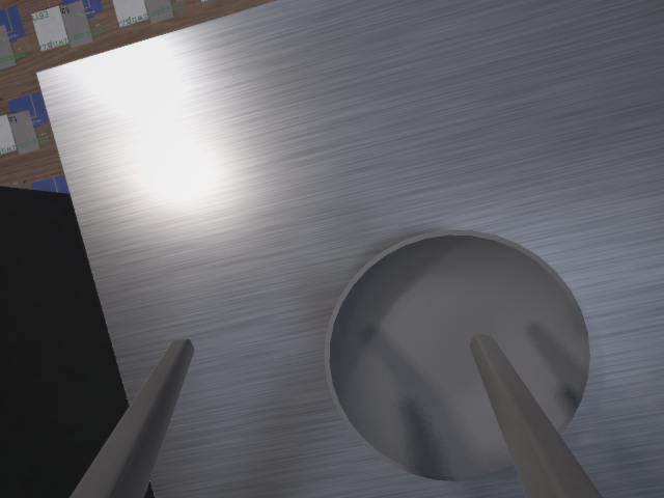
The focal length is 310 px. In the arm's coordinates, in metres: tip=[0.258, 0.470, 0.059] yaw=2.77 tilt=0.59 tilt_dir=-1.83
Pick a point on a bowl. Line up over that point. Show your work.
Bowl: at (427, 360)
Where the gripper would land: (340, 296)
Error right in the picture ≈ 0.057 m
Error up in the picture ≈ -0.051 m
Picture right, in the arm's axes = (cos(yaw), sin(yaw)) = (cos(2.77), sin(2.77)) = (-0.932, 0.363)
Picture up, in the arm's axes = (-sin(yaw), cos(yaw)) = (-0.363, -0.932)
Move = error right × picture right + error up × picture up = 0.057 × (-0.932, 0.363) + (-0.051) × (-0.363, -0.932) = (-0.035, 0.068) m
Target = tip + move = (0.258, 0.470) + (-0.035, 0.068) = (0.223, 0.538) m
Length of the move = √((-0.035)² + 0.068²) = 0.076 m
Lined up already (within 0.02 m)? 0.076 ≥ 0.02, so no
